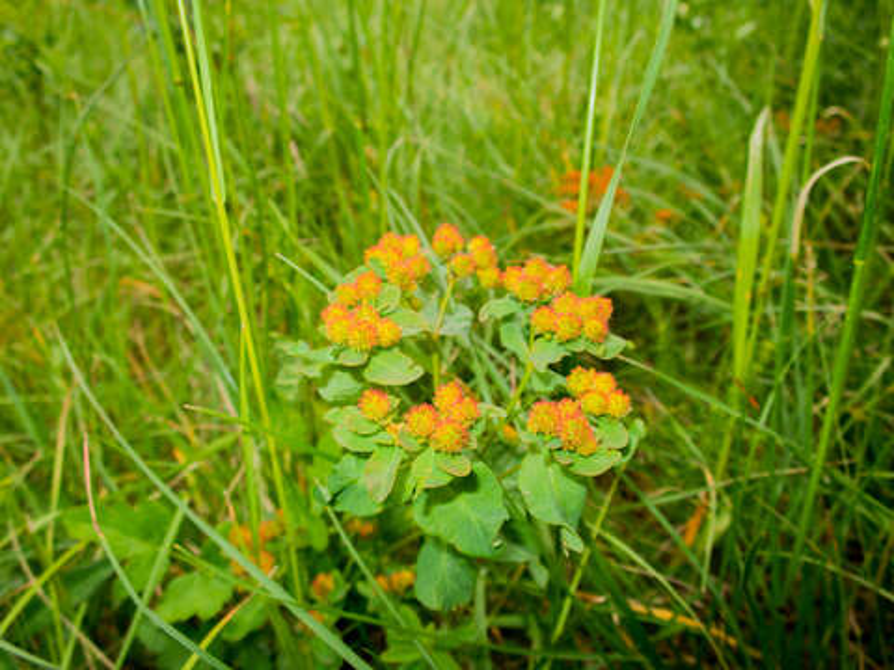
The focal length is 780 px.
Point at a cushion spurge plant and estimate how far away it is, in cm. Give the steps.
Pixel: (468, 402)
Edges: (408, 235), (539, 585)
Size in pixels = √((539 - 408)² + (585 - 235)²) = 374 px
Physical size ≈ 11.4 cm
Depth = focal length × physical size / size in pixels = 780 × 11.4 / 374 = 23.8 cm
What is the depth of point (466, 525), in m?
0.222
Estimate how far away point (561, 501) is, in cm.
21.9
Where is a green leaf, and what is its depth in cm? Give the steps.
Pixel: (123, 527)
Edges: (64, 523), (166, 527)
Size in pixels = √((166 - 64)² + (527 - 523)²) = 102 px
Physical size ≈ 3.7 cm
Depth = focal length × physical size / size in pixels = 780 × 3.7 / 102 = 28.3 cm
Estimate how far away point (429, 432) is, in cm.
22.0
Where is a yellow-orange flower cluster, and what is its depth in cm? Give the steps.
Pixel: (574, 317)
Edges: (531, 319), (609, 315)
Size in pixels = √((609 - 531)² + (319 - 315)²) = 78 px
Physical size ≈ 2.3 cm
Depth = focal length × physical size / size in pixels = 780 × 2.3 / 78 = 23.0 cm
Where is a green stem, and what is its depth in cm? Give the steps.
Pixel: (583, 561)
Edges: (552, 643), (624, 464)
Size in pixels = √((624 - 552)² + (643 - 464)²) = 193 px
Physical size ≈ 6.5 cm
Depth = focal length × physical size / size in pixels = 780 × 6.5 / 193 = 26.3 cm
